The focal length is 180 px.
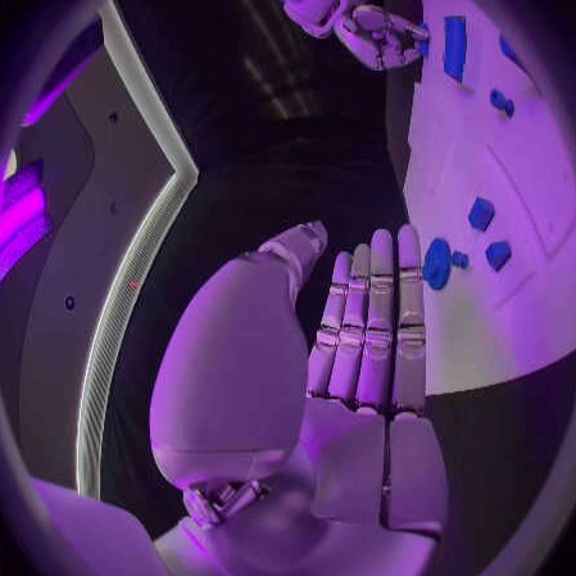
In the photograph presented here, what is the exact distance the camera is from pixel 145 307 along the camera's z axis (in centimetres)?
106.1

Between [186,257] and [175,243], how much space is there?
0.869ft

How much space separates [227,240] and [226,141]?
3.001 ft

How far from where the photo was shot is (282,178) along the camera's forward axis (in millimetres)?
1066

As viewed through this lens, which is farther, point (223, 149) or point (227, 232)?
point (223, 149)

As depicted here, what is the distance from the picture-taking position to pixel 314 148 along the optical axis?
1.101 metres

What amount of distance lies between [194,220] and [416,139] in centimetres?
142.4

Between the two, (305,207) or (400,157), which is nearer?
(400,157)

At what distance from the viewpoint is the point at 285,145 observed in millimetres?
1227

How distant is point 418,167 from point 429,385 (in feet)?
1.019

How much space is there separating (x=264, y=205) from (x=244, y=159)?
0.644 m

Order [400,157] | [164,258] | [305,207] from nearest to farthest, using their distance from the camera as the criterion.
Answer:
[400,157] < [305,207] < [164,258]

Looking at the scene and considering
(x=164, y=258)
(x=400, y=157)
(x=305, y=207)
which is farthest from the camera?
(x=164, y=258)

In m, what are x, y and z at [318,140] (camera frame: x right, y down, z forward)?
(0.228, -0.899, 1.122)

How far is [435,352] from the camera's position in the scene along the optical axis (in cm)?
18.9

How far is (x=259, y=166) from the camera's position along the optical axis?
1.217m

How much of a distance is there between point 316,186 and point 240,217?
1.614 ft

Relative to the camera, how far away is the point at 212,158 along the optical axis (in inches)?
57.06

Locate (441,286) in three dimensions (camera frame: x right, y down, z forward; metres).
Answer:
(0.212, -0.003, 0.180)

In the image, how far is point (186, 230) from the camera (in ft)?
3.991

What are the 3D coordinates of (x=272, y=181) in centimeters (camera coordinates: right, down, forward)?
(-10.6, -57.8, 108.5)

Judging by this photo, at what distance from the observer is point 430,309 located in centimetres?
22.1
